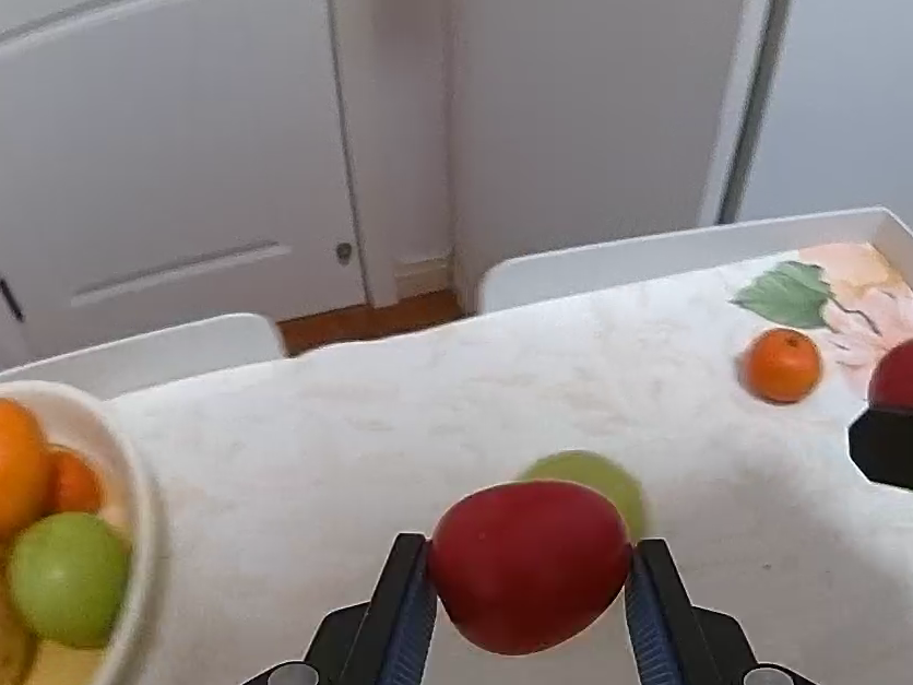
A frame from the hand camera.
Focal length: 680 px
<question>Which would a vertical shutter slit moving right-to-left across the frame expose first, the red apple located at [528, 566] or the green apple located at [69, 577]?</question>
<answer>The red apple</answer>
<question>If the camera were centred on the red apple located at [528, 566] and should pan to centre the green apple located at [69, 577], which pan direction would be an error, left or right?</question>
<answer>Right</answer>
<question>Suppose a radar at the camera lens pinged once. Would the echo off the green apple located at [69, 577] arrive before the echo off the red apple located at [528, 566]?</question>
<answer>No</answer>
